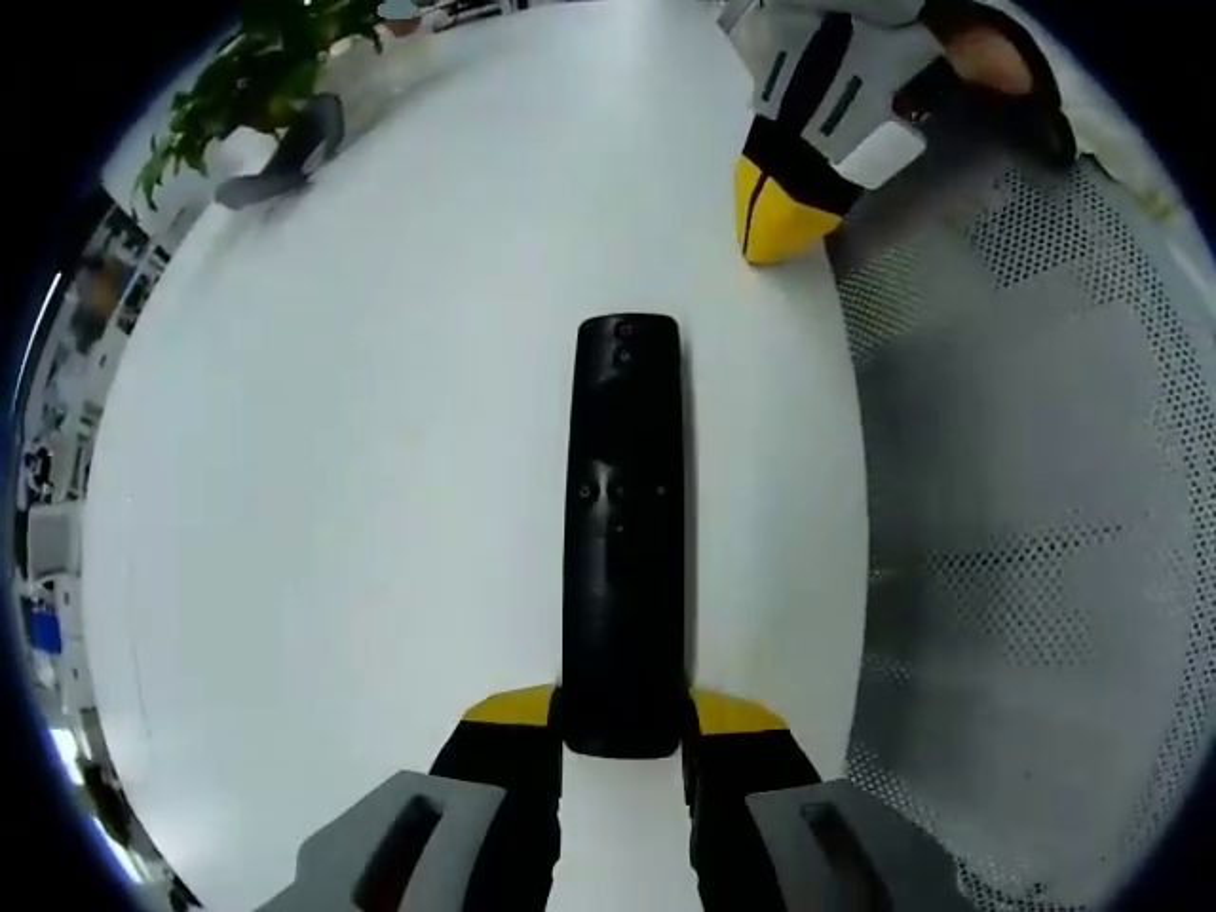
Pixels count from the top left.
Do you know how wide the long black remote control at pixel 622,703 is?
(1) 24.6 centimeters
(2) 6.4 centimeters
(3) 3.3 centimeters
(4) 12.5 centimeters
3
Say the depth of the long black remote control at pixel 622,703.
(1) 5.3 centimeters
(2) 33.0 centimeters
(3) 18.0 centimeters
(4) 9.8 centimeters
4
